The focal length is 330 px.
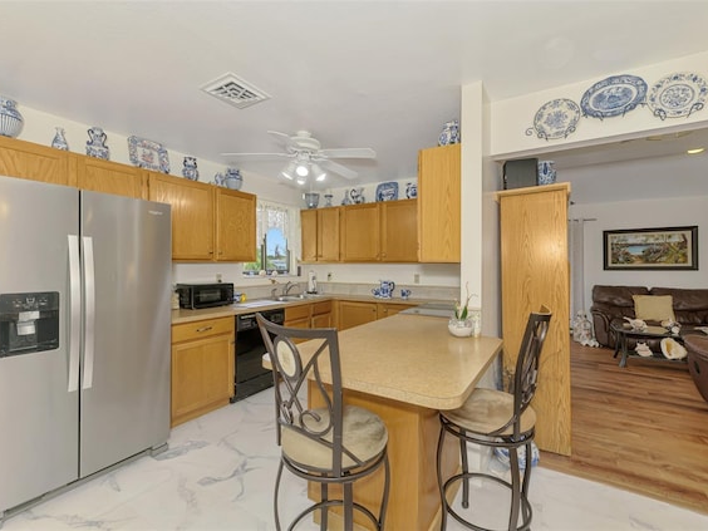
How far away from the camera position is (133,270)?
2.32 m

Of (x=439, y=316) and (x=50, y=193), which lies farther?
(x=439, y=316)

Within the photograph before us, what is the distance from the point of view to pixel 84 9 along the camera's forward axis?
1589 mm

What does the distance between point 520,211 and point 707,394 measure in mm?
2743

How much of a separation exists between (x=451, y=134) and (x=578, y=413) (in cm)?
275

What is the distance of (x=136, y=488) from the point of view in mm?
2091

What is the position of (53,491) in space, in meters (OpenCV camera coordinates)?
(-1.75, 1.32, 2.01)

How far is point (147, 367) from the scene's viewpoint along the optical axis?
7.94ft

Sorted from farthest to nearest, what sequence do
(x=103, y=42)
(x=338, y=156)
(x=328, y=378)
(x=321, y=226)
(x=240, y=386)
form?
(x=321, y=226) > (x=240, y=386) > (x=338, y=156) > (x=103, y=42) > (x=328, y=378)

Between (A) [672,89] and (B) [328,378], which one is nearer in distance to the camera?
(B) [328,378]

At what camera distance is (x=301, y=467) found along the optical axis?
4.27 feet

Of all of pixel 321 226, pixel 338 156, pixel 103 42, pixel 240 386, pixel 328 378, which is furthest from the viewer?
pixel 321 226

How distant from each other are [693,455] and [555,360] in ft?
3.88

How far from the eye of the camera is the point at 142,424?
238 cm

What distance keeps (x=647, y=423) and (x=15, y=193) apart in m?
4.75

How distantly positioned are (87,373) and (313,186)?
349 centimetres

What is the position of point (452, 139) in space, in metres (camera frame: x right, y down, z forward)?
(0.71, -0.90, 2.33)

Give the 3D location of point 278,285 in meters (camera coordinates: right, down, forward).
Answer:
(-1.06, 0.29, 4.74)

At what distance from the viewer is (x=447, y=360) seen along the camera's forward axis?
4.94 feet

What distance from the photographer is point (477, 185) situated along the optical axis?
2.10m

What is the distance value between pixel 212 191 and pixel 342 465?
311 cm

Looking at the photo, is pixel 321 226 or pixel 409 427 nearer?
pixel 409 427

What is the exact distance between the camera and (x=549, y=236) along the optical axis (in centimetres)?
231
